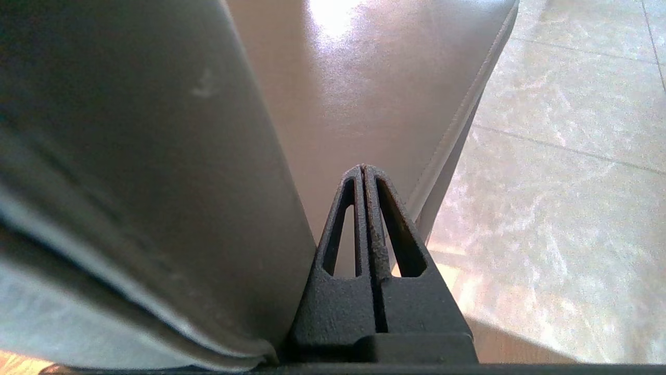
Less than 760 mm from the camera: is that where point (633,45) is?
(A) Yes
(B) No
=> (B)
How far apart, point to point, are point (621,112) and point (601,168)?
(A) 308 mm
(B) 74 mm
(C) 119 mm
(D) 191 mm
=> (A)
Find the distance between point (601,168) and the camera.
(A) 2032 mm
(B) 944 mm
(C) 4373 mm
=> (B)
Can you measure point (617,175) to point (633,45)?
(A) 509 mm
(B) 811 mm
=> (B)
Of point (621,112) and point (547,299), which sits deeper in the scene?
(A) point (621,112)
(B) point (547,299)
=> (A)
How far away does point (607,274) sit from the point where this was shot?
(A) 751 mm
(B) 1249 mm
(C) 272 mm
(D) 452 mm
=> (A)
